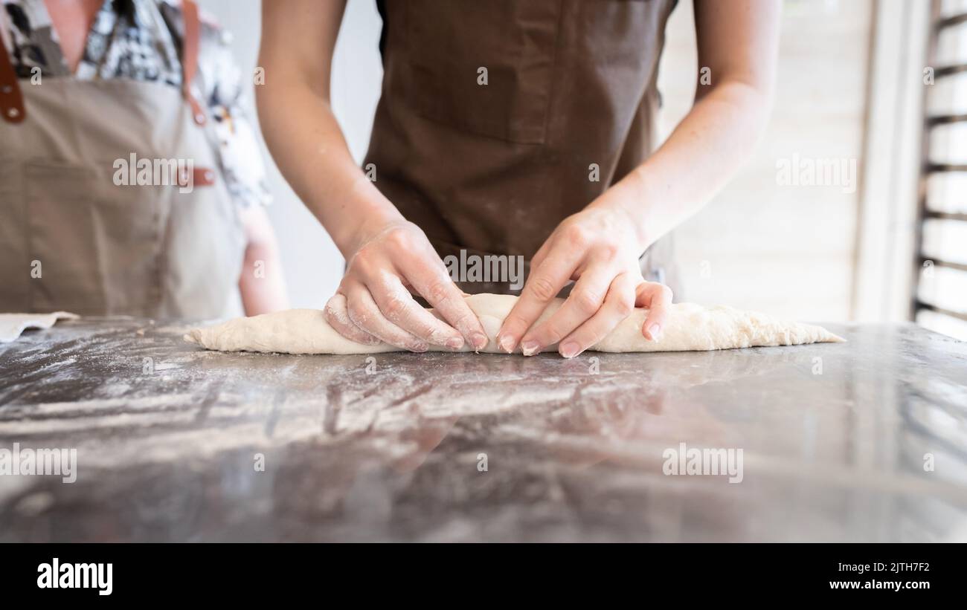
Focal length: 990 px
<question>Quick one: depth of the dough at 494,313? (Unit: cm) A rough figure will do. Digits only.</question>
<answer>70</answer>
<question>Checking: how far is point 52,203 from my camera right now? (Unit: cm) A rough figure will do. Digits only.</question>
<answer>104</answer>
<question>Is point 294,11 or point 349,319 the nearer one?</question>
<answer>point 349,319</answer>
